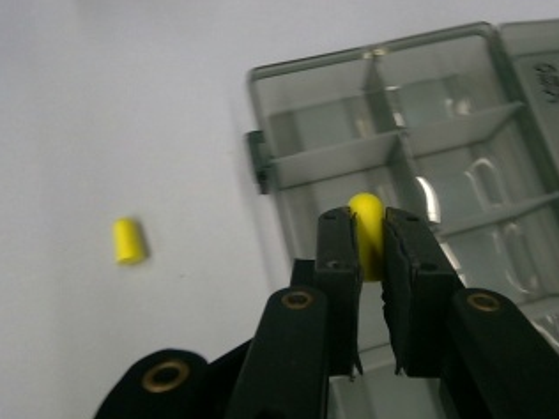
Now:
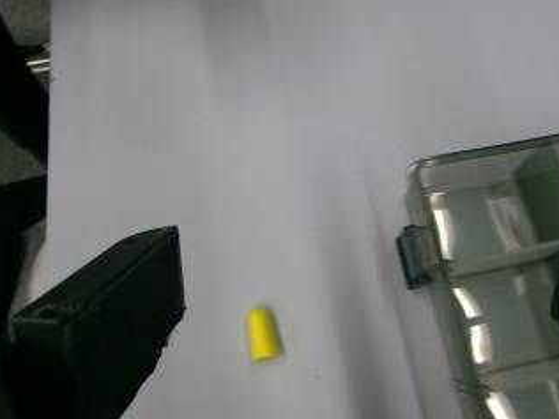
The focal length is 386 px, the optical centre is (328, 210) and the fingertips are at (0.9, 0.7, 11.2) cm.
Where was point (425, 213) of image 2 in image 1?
[258, 117]
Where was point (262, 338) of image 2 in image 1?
[126, 243]
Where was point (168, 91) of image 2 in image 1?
[34, 21]
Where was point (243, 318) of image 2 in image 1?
[109, 227]
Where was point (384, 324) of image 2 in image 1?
[242, 226]
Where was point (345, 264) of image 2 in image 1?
[207, 177]
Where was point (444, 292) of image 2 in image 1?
[271, 185]
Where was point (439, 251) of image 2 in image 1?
[269, 149]
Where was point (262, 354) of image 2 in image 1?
[126, 256]
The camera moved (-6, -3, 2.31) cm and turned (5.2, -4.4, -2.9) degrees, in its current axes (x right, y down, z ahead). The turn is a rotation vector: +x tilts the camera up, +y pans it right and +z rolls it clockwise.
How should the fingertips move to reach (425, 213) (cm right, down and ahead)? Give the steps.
Match in image 1: (258, 117)
Lens distortion: small
Without the rotation = (258, 117) rotated by (-5.2, 4.4, 2.9) degrees = (293, 152)
Shift in x = 293 - 425 = -132 px
Pixels from centre = 293 - 328 = -35 px
Depth = (focal length * move right - pixels from centre * move ahead) / shift = (386 * (-6) - (-35) * 2.31) / (-132) = (-2316 - (-80.85)) / (-132) = -2235.15 / (-132) = 16.9 cm
Right of the camera = (x - centre x) * depth / focal length = (425 - 328) * 16.9 / 386 = 4.2 cm
Down from the camera = (y - centre y) * depth / focal length = (213 - 210) * 16.9 / 386 = 0.1 cm
Offset = (right, down, depth) - fingertips = (4.2, 0.1, 16.9) - (0.9, 0.7, 11.2) = (3.3, -0.6, 5.7) cm
Between the fingers? no
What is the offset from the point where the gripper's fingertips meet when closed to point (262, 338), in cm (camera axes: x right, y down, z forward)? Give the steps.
Match in image 1: (126, 243)
Lens distortion: small
Without the rotation = (126, 243) rotated by (-5.2, 4.4, 2.9) degrees = (158, 267)
Shift in x = 158 - 262 = -104 px
Pixels from centre = 158 - 328 = -170 px
Depth = (focal length * move right - pixels from centre * move ahead) / shift = (386 * (-6) - (-170) * 2.31) / (-104) = (-2316 - (-392.7)) / (-104) = -1923.3 / (-104) = 18.5 cm
Right of the camera = (x - centre x) * depth / focal length = (262 - 328) * 18.5 / 386 = -3.2 cm
Down from the camera = (y - centre y) * depth / focal length = (338 - 210) * 18.5 / 386 = 6.1 cm
Offset = (right, down, depth) - fingertips = (-3.2, 6.1, 18.5) - (0.9, 0.7, 11.2) = (-4.1, 5.4, 7.3) cm
Between the fingers? no
